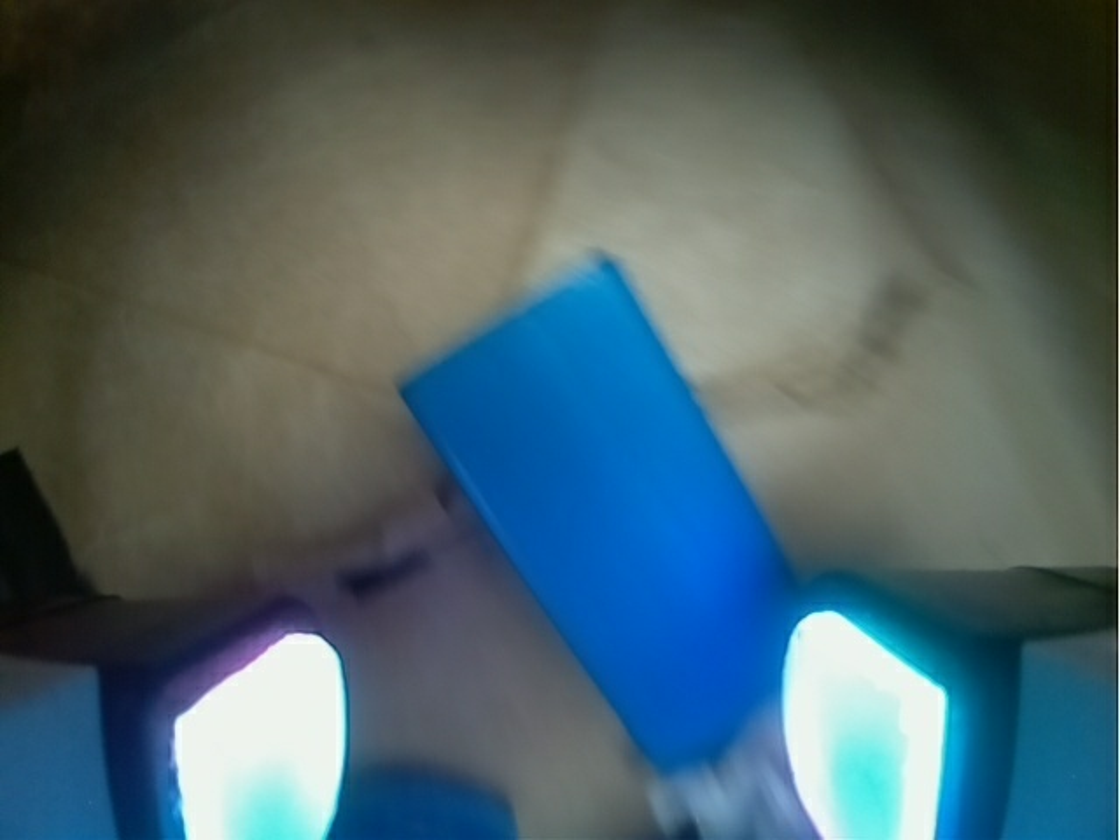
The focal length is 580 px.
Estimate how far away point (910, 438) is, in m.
0.09
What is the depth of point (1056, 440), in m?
0.09
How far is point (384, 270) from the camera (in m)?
0.09
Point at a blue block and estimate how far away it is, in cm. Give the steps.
Location: (569, 429)
Edge pixels: (501, 320), (754, 704)
Span in pixels = sqrt((754 - 501)^2 + (704 - 320)^2) = 460 px
Physical span: about 5.9 cm
Depth = focal length * physical span / span in pixels = 580 * 5.9 / 460 = 7.4 cm
